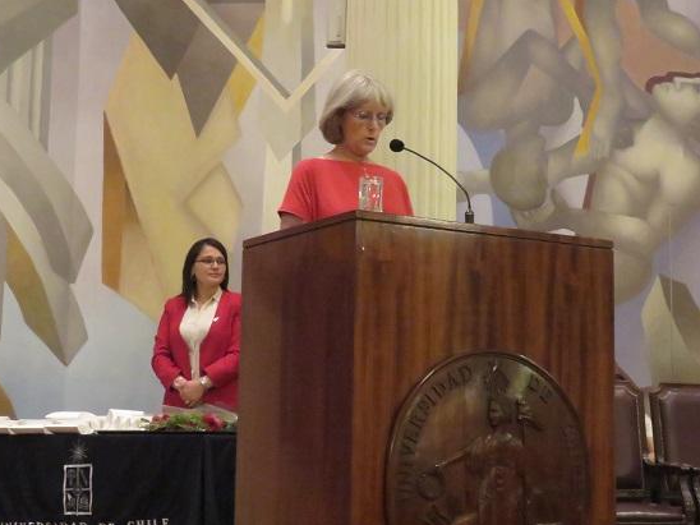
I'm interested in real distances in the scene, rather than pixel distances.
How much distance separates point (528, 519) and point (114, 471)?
317 centimetres

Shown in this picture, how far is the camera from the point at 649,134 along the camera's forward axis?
24.9 ft

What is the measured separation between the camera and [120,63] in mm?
7565

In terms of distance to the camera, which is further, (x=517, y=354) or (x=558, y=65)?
(x=558, y=65)

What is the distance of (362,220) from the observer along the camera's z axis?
8.68 ft

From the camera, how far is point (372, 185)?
3103 mm

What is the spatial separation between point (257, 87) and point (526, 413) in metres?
4.96

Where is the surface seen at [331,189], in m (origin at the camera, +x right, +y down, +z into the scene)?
(-0.05, -0.19, 3.41)

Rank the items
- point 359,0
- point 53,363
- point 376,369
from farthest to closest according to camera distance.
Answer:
point 53,363
point 359,0
point 376,369

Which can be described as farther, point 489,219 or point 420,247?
point 489,219

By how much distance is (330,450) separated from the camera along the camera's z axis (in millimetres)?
2678

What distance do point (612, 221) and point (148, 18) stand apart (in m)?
2.93

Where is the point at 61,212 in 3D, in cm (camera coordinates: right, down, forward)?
(-162, -28, 739)

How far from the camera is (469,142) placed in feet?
24.5

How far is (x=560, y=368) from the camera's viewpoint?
2894mm

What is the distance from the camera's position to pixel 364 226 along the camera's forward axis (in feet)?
8.70

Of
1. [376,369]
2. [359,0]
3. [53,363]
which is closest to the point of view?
[376,369]

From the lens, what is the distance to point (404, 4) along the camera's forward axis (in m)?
5.28

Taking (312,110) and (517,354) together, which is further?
(312,110)

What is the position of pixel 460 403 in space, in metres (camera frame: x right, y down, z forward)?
(0.23, 0.29, 2.72)

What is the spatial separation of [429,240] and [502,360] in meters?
0.30

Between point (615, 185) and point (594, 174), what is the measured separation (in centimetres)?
14

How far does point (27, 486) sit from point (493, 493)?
11.8 ft
